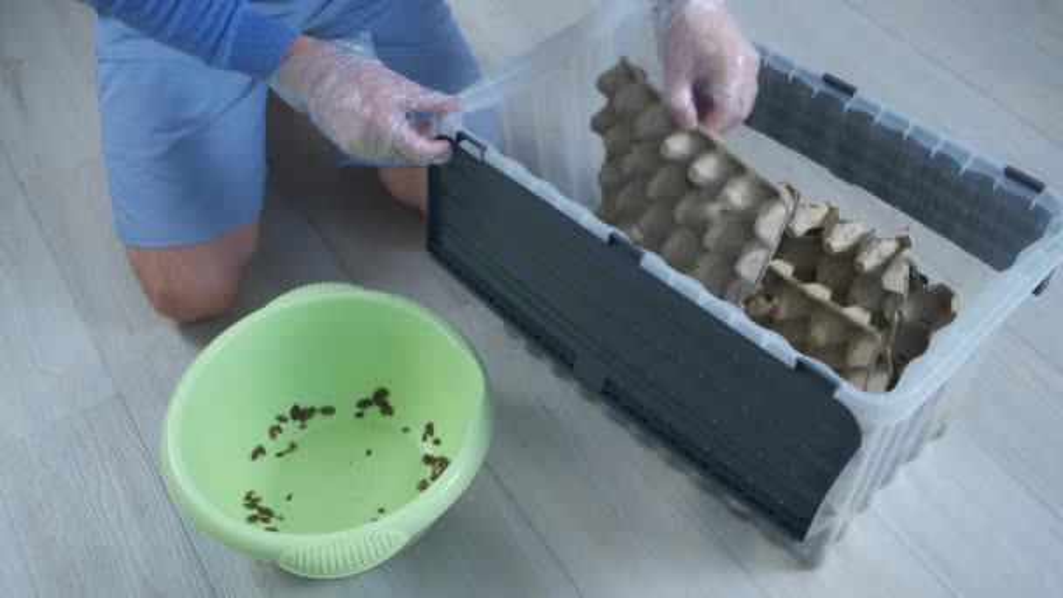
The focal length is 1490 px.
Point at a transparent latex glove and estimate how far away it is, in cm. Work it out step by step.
Position in the image: (362, 102)
Endpoints: (285, 58), (448, 151)
Apparent size = √((448 − 285)² + (151 − 58)²) = 188 px
True size ≈ 15.4 cm
Depth = focal length × true size / apparent size = 1490 × 15.4 / 188 = 122.1 cm
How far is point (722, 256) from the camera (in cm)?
120.5
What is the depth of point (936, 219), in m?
1.29
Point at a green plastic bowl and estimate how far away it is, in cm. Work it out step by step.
Position in the image: (334, 450)
Endpoints: (166, 485), (485, 376)
Apparent size = √((485 − 166)² + (485 − 376)²) = 337 px
True size ≈ 29.0 cm
Depth = focal length × true size / apparent size = 1490 × 29.0 / 337 = 128.2 cm
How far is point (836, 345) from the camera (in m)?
1.16
